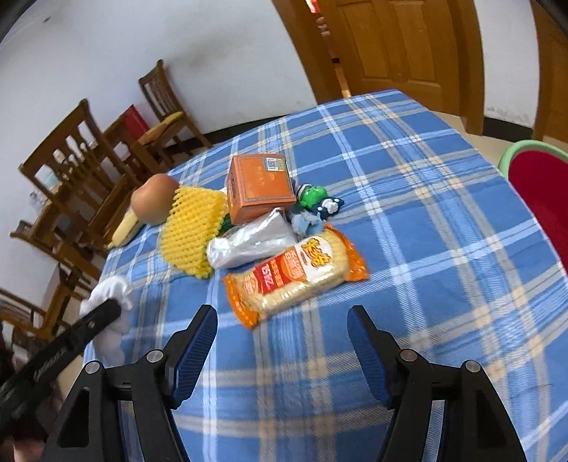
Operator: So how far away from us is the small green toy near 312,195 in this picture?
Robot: 0.198 m
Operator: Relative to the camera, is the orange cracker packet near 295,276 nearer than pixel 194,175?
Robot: yes
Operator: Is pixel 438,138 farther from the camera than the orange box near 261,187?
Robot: yes
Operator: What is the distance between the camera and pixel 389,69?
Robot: 1.102 m
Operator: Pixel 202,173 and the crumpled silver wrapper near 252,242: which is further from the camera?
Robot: pixel 202,173
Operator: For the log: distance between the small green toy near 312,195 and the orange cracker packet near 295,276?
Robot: 0.078 m
